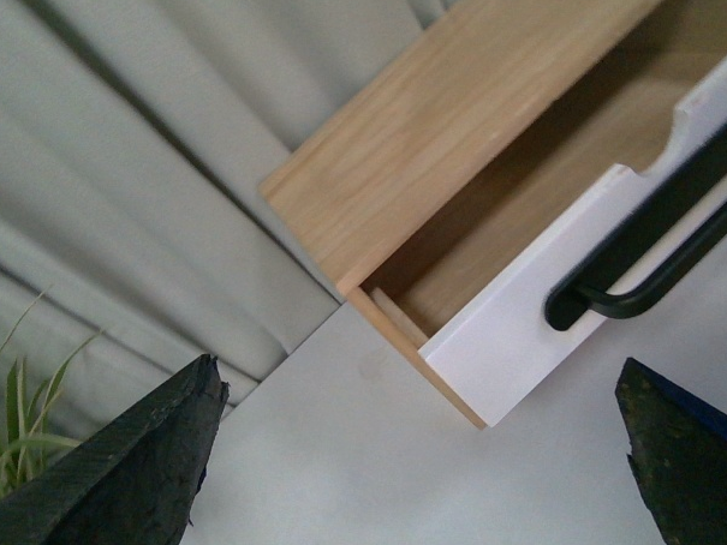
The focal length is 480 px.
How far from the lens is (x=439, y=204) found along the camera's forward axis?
0.303 m

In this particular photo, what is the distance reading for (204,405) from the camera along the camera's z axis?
92 millimetres

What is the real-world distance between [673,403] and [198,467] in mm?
87

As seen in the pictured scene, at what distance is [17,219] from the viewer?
1.488 ft

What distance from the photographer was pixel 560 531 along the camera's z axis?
32.7cm

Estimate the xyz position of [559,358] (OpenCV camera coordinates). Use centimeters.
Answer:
(11.1, 4.9, 26.9)

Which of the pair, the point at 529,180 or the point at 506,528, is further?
the point at 529,180

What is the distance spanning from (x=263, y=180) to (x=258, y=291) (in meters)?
0.137

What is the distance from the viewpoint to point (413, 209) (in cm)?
30.0

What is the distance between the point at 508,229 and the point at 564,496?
0.201 m

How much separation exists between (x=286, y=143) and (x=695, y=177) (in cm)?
39.5

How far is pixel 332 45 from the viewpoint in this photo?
51.3 centimetres

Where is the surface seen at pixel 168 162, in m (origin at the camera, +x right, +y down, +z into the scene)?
(-0.192, -0.108, 0.475)

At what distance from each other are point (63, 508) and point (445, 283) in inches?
13.00

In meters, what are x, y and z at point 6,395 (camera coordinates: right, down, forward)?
(-0.365, 0.126, 0.486)

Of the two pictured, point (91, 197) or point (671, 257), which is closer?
point (671, 257)

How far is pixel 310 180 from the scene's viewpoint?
0.443 meters

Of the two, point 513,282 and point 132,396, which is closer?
point 513,282

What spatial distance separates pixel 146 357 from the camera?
563 mm

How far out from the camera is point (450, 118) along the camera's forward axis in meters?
0.354

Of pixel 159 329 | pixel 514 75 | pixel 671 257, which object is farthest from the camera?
pixel 159 329

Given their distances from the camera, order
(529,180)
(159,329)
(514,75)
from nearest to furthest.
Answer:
(514,75) < (529,180) < (159,329)

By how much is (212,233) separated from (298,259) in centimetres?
11.1
